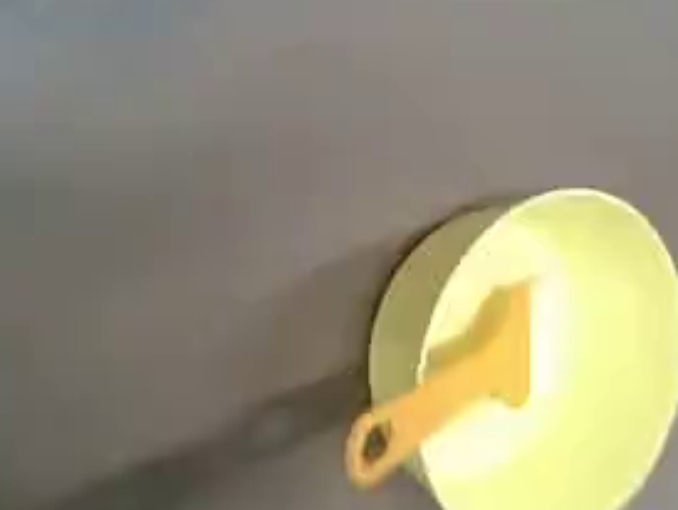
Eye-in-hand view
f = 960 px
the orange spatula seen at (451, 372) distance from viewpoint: 28.5 cm
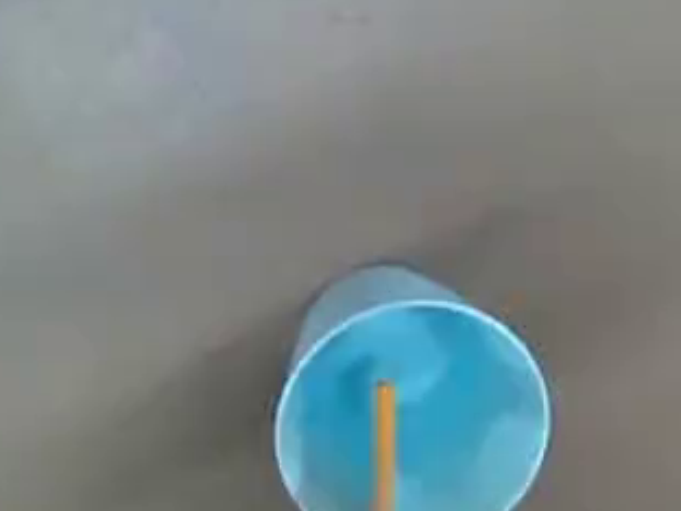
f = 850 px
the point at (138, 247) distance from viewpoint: 29.2 cm
